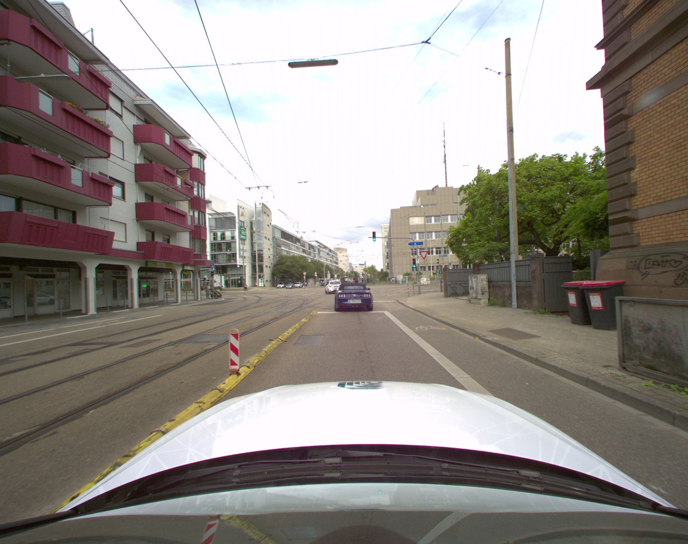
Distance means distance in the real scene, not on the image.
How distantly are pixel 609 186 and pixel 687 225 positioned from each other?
6.22ft

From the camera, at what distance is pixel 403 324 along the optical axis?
918 cm

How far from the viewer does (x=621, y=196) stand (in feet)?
20.4

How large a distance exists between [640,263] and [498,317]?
11.9ft

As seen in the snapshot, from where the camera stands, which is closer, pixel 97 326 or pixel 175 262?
pixel 97 326

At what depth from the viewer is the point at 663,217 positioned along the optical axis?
5395 millimetres

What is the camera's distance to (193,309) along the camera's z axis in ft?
60.9

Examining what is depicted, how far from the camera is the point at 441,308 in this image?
12.4 m

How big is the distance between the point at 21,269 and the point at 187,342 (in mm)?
17173

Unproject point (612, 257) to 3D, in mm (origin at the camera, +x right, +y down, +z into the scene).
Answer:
(6477, -336, 6320)

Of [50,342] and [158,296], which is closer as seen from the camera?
[50,342]

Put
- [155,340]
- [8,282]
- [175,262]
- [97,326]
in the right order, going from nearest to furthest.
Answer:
[155,340]
[97,326]
[8,282]
[175,262]

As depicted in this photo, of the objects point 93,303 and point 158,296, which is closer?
point 93,303

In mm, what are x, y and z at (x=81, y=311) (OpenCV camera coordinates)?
(-18056, 2707, 19858)

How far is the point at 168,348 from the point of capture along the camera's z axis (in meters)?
6.89

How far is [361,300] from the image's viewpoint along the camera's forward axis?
40.8 ft

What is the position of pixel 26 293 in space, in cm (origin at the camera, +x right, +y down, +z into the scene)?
(-1846, 129, 1694)

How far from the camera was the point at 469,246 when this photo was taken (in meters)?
20.0

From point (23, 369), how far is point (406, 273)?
65770 millimetres

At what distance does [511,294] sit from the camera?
34.1ft

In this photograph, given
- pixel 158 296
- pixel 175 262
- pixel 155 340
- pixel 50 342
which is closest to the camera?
pixel 155 340

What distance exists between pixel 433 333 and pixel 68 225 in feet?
57.8

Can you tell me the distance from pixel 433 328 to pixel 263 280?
7302 cm
